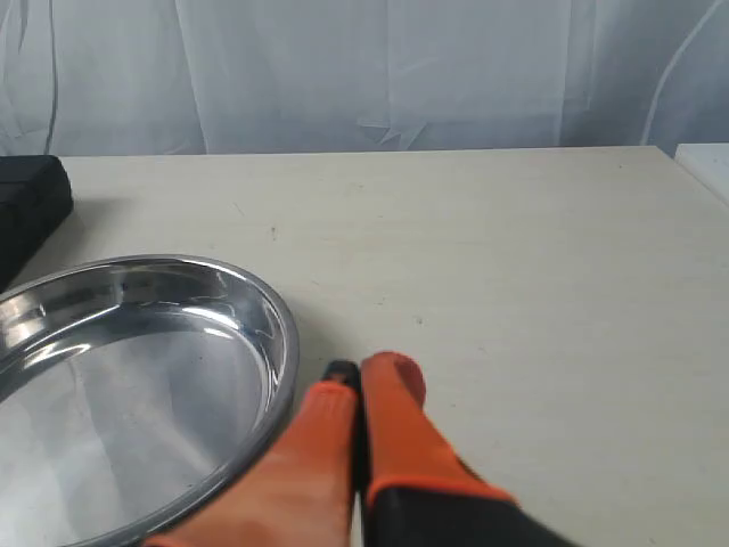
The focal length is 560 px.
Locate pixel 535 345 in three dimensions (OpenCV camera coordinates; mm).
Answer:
(120, 67, 390)

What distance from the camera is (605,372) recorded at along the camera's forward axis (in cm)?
36.8

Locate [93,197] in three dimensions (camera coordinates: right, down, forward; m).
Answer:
(-0.280, -0.053, 0.589)

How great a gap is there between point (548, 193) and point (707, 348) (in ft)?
0.77

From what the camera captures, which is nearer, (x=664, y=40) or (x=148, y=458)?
(x=148, y=458)

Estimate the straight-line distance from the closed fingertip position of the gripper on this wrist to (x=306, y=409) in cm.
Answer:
2.9

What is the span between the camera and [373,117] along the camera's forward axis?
715 millimetres

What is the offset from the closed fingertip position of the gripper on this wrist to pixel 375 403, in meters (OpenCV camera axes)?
(0.003, -0.006, -0.025)

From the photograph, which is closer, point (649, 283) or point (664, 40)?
point (649, 283)

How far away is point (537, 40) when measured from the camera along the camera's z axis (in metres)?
0.66

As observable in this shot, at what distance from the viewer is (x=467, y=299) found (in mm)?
434

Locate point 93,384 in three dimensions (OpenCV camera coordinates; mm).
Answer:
(-173, 87, 365)

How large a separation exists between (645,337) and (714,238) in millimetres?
171

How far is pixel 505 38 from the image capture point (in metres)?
0.66

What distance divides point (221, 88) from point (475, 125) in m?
0.32

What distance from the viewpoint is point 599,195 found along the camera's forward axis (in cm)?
57.2

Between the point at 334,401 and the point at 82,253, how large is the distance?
18.51 inches

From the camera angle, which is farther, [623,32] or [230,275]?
[623,32]

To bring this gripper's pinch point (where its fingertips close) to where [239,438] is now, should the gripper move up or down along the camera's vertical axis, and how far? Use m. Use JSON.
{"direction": "down", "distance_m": 0.078}

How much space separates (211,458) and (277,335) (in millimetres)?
89

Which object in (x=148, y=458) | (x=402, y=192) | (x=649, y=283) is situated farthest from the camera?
(x=402, y=192)

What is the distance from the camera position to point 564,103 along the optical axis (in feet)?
2.28

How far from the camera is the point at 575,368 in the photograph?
0.37 m

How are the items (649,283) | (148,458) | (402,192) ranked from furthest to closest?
(402,192)
(649,283)
(148,458)

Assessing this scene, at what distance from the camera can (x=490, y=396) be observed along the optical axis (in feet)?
1.16

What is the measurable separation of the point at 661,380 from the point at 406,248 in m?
0.22

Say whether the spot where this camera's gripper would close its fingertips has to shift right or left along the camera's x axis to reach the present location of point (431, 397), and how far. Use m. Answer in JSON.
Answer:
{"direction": "right", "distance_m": 0.043}
